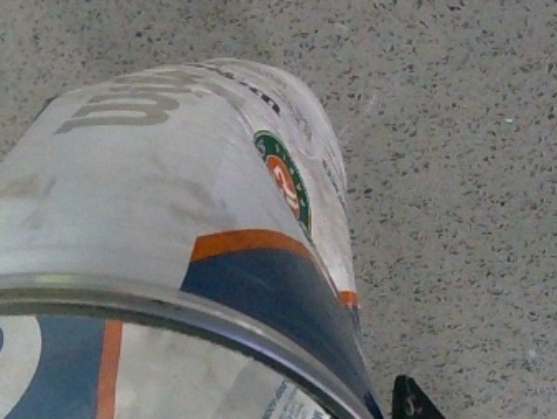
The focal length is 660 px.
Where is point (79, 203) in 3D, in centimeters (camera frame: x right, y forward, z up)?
(-2.3, 8.0, 0.1)

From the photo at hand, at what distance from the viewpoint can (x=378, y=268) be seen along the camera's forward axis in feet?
1.05

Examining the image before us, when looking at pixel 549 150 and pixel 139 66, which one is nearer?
pixel 549 150

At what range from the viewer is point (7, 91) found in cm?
33.0

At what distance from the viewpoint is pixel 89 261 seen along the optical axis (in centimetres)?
6.9

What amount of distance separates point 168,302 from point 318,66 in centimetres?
23.7

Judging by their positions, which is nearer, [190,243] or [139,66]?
[190,243]

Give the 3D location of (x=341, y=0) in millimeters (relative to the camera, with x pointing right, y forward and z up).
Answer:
(26, 277, 85)

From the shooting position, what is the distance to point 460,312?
321mm

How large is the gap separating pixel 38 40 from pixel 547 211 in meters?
0.24

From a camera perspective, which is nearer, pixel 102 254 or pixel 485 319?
pixel 102 254

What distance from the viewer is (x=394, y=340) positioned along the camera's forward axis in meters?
0.34

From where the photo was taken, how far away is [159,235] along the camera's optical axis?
0.07m

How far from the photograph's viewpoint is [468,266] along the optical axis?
31.0 cm

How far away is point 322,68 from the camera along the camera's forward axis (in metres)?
0.29

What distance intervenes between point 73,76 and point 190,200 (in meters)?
0.26

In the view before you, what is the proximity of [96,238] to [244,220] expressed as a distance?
21 mm
